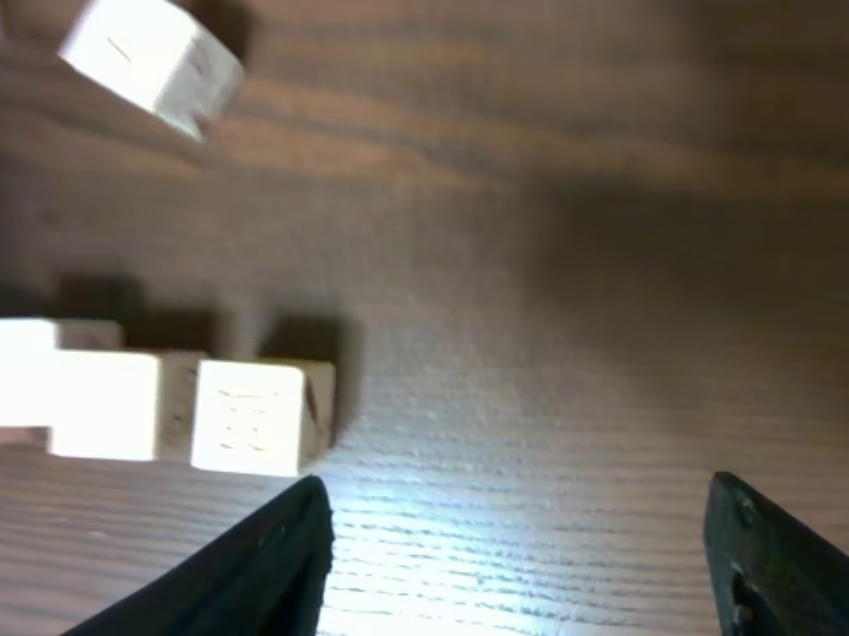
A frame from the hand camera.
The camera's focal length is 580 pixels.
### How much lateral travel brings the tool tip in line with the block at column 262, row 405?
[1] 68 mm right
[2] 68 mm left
[2] 68 mm left

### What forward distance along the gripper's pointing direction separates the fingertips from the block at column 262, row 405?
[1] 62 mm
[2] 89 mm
[1] 62 mm

